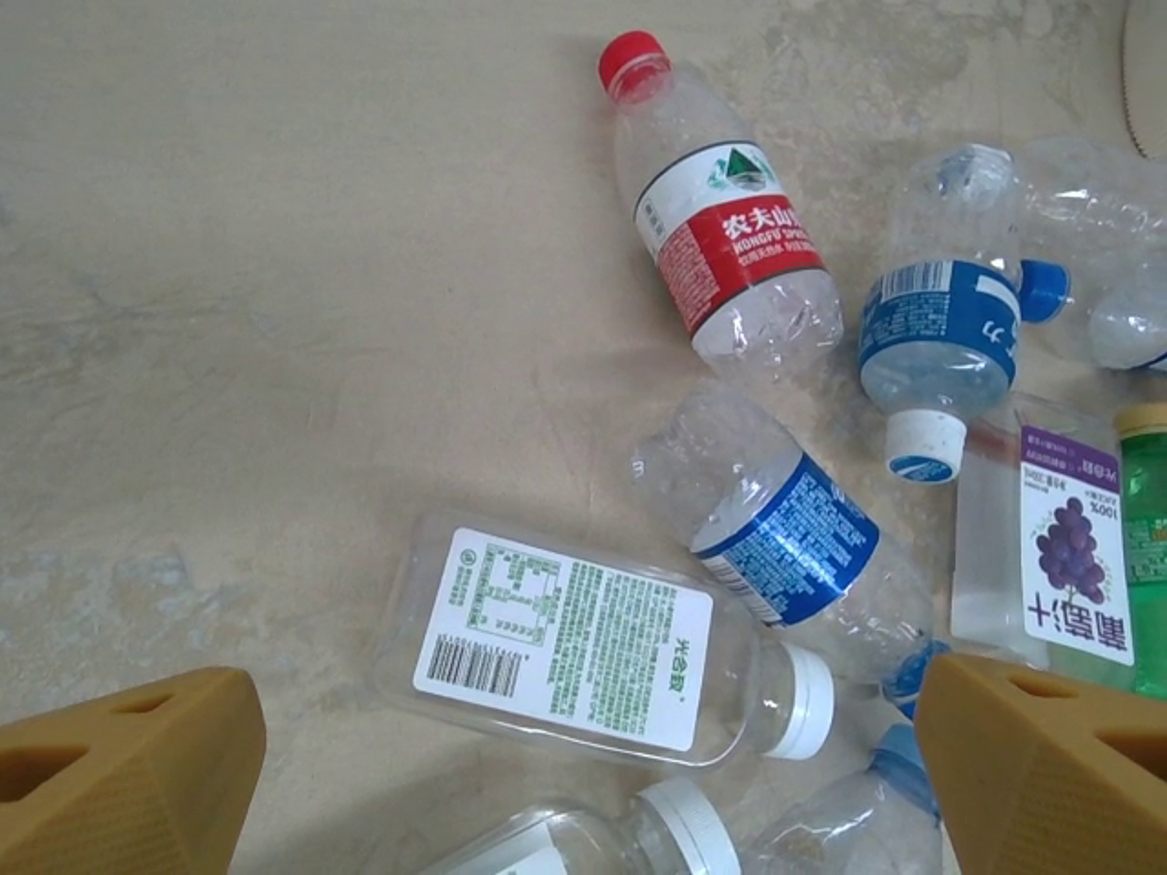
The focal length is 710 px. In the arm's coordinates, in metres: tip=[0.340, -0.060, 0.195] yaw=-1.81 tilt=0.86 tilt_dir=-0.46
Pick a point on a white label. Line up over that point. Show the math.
White label: at (580, 644)
Where the gripper would land: (469, 703)
Error right in the image ~ 0.035 m
Error up in the image ~ 0.019 m
Image right, in the arm's axes = (cos(yaw), sin(yaw)) = (cos(-1.81), sin(-1.81)) = (-0.237, -0.972)
Image up, in the arm's axes = (-sin(yaw), cos(yaw)) = (0.972, -0.237)
Move = error right * image right + error up * image up = 0.035 * (-0.237, -0.972) + 0.019 * (0.972, -0.237) = (0.010, -0.039) m
Target = tip + move = (0.340, -0.060) + (0.010, -0.039) = (0.350, -0.099) m
Distance to move = sqrt(0.010**2 + (-0.039)**2) = 0.040 m
Lined up before moving (within 0.02 m)? 0.040 >= 0.02, so no
